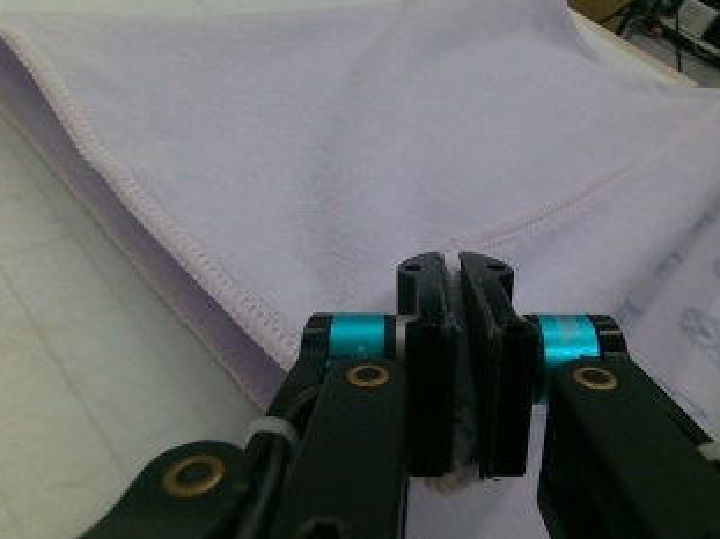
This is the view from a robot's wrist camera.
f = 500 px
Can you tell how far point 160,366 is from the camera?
approx. 5.3 in

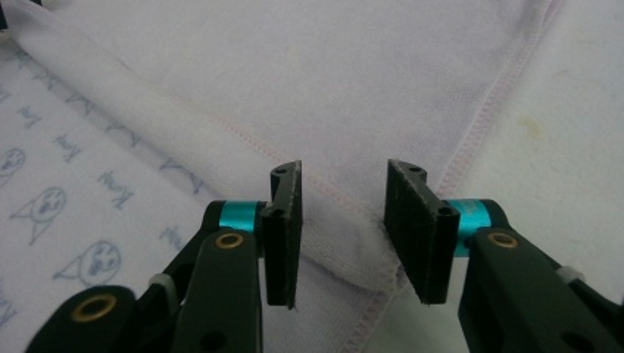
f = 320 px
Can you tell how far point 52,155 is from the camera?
approx. 7.0 in

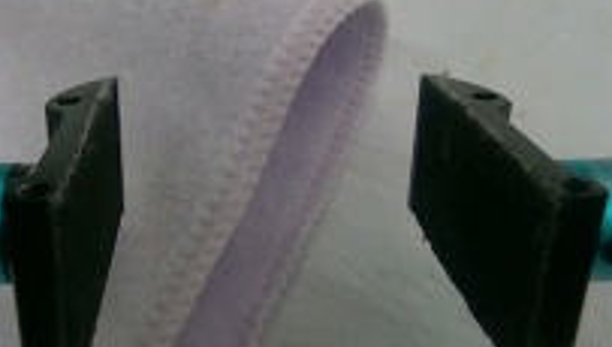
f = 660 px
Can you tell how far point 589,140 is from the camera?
approx. 5.4 in

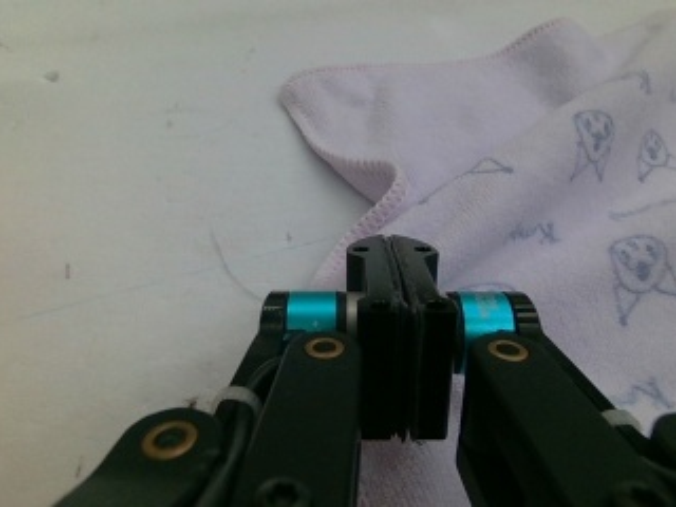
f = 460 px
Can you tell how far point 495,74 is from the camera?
approx. 8.3 in

